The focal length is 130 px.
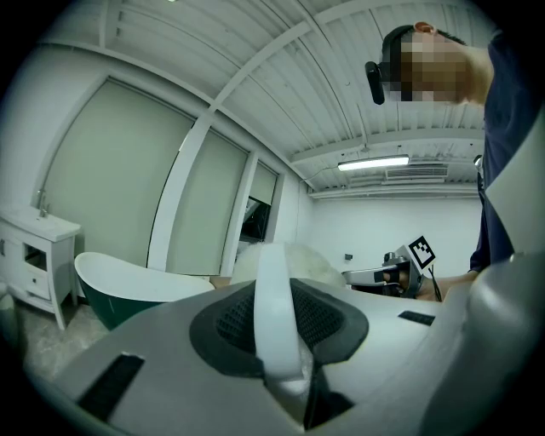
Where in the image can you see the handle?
[275,311]

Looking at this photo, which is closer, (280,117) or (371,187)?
(280,117)

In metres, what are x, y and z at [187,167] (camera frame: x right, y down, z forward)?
(-1.001, -0.587, 1.276)

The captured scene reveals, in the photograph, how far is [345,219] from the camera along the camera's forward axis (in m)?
2.956

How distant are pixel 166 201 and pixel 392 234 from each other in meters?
3.908

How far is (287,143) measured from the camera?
212.6cm

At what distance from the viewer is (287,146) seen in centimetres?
222.2

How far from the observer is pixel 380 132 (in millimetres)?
1339

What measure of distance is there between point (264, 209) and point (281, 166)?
0.938 m

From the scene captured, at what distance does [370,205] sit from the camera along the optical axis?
265.6cm

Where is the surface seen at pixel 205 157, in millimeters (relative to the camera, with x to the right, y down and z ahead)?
(-943, -826, 1560)

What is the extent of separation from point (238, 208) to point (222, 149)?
3.048ft

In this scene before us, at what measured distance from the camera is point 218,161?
1707 millimetres

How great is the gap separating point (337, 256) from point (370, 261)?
764 mm

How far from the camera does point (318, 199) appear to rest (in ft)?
11.519

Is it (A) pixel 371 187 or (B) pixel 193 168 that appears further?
(A) pixel 371 187

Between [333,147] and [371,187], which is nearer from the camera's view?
[333,147]

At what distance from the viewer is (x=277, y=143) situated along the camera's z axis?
209.0cm
